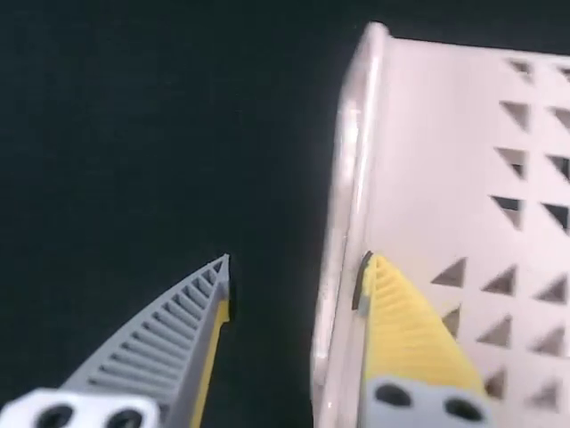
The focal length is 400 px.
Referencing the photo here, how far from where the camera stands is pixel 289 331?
0.610 ft

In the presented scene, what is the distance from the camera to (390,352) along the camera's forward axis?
0.296 ft

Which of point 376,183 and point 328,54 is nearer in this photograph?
point 376,183

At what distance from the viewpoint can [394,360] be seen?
0.088 metres

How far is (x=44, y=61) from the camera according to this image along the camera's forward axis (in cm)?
18.5

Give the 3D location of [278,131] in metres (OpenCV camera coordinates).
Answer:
(0.002, -0.036, 0.188)

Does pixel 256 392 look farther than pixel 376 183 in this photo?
Yes

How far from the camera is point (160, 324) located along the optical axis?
98mm

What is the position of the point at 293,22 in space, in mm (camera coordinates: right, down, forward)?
(9, -86, 190)

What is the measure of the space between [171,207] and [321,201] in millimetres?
69

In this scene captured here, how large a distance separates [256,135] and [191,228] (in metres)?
0.053

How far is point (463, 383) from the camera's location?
0.082 m

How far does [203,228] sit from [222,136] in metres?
0.043

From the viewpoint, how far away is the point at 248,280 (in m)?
0.186

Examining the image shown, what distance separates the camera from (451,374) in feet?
0.276

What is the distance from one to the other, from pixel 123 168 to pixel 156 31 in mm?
65

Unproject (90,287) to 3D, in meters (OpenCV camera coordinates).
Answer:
(-0.083, 0.036, 0.183)

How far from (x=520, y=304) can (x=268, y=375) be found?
0.108 m

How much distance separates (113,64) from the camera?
186mm

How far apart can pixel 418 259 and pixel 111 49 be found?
0.160 meters
